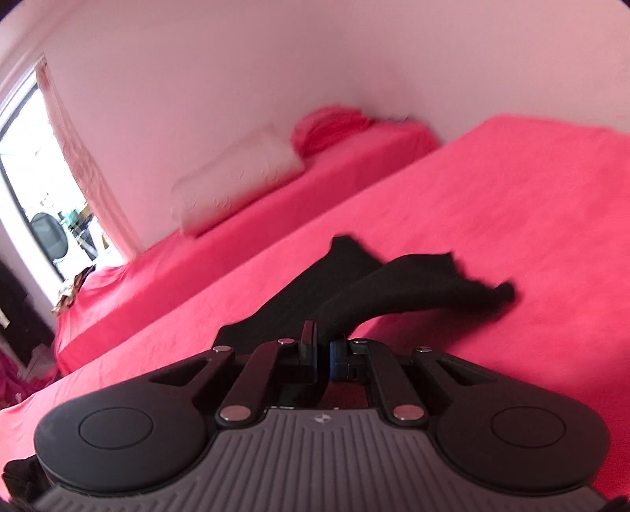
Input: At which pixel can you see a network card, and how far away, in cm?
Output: I'd need a view that shows the network card, and this one doesn't.
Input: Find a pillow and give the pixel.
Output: (236, 177)
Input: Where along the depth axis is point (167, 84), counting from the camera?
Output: In this image, the depth of point (167, 84) is roughly 116.5 cm.
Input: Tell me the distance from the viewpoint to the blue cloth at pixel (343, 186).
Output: I can't tell, because I don't see any blue cloth.
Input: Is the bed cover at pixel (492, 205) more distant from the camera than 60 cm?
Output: No.
